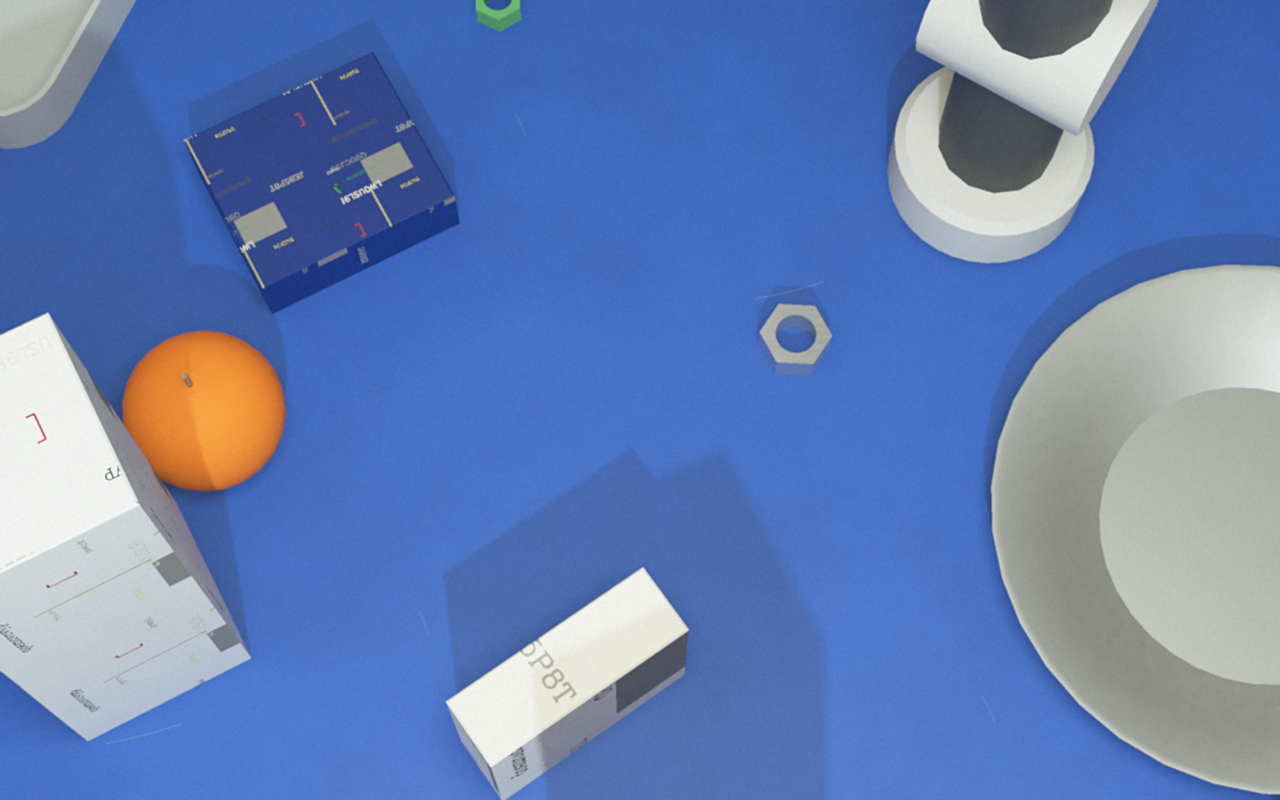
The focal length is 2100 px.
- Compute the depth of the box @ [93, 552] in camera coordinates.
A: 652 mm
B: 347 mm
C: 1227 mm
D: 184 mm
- A
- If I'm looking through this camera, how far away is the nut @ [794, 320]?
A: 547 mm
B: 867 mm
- B
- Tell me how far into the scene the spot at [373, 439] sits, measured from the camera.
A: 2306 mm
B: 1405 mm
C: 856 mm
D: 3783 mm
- C
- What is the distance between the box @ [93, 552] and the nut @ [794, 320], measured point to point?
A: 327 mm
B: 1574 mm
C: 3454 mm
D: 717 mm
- A
